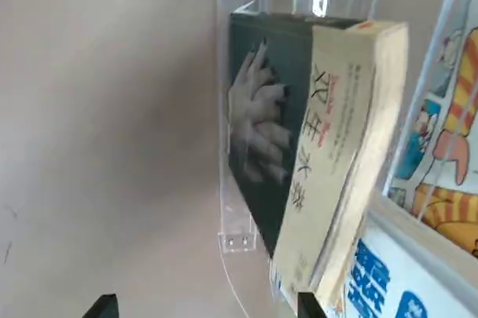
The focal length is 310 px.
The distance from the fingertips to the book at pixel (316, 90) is 11.7 cm.
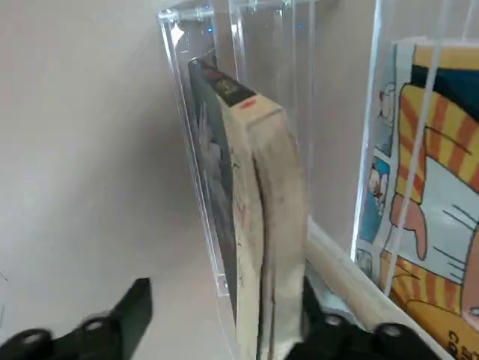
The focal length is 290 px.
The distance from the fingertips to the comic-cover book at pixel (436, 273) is 9.8 cm.
